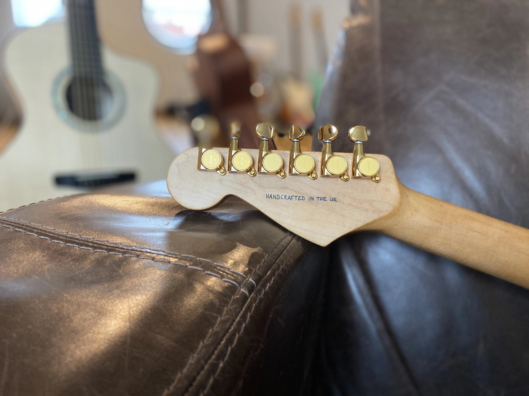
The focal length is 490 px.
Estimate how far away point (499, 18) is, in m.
0.493
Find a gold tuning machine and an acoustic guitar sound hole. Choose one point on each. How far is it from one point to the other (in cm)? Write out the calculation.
Gold tuning machine: pixel (329, 157), depth ~ 35.5 cm
Acoustic guitar sound hole: pixel (89, 97), depth ~ 111.2 cm
Difference across the image ~ 48.6 cm
Depth difference = 111.2 - 35.5 = 75.7 cm
Total distance = sqrt(difference across the image**2 + depth difference**2) = sqrt(48.6**2 + 75.7**2) = 90.0 cm
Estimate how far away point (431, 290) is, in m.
0.450
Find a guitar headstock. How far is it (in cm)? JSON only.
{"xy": [292, 192], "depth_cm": 35.6}
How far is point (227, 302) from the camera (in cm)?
26.7
